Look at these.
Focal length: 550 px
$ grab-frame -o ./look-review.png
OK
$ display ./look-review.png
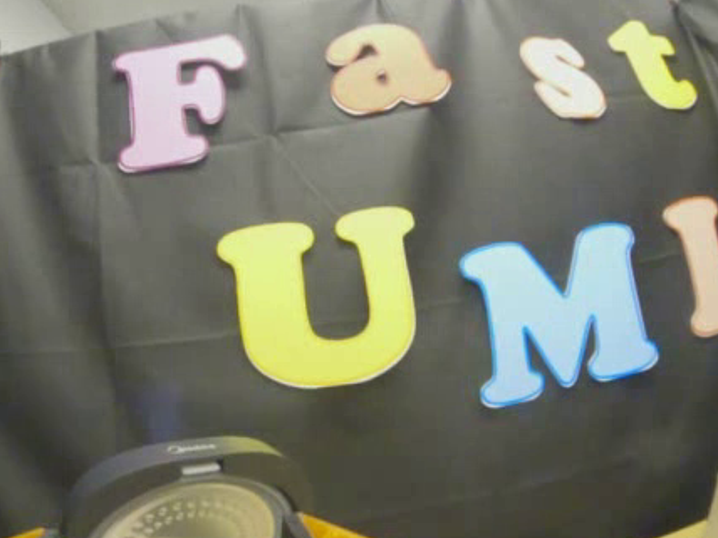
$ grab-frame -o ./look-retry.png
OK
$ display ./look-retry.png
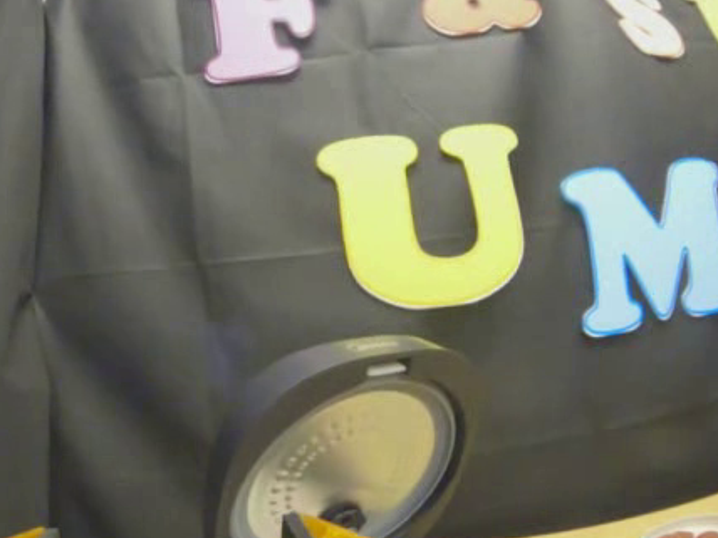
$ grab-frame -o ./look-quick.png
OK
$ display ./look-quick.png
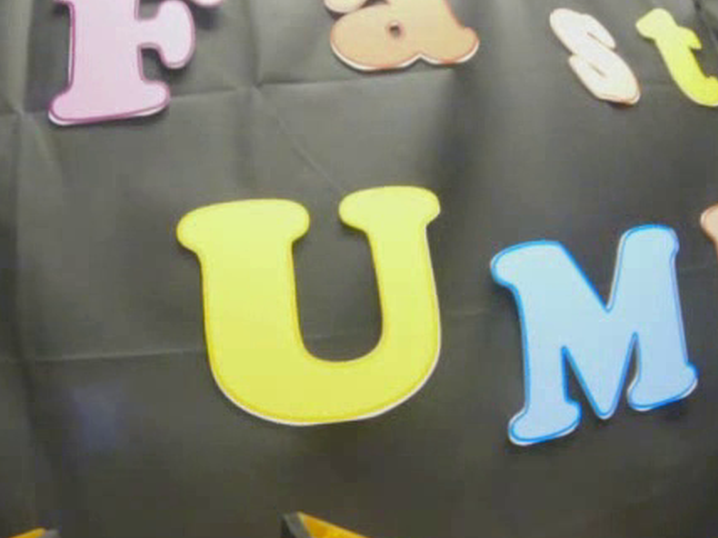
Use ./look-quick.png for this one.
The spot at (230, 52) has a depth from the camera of 84.7 cm.
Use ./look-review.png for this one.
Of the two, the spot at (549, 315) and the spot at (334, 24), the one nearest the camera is the spot at (549, 315).
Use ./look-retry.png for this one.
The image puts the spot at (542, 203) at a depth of 96.4 cm.
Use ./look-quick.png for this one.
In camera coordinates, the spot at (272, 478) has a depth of 65.1 cm.
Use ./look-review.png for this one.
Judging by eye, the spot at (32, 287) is 93.9 cm from the camera.
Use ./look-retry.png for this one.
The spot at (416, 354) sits 41.9 cm from the camera.
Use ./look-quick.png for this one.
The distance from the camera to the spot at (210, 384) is 66.9 cm.
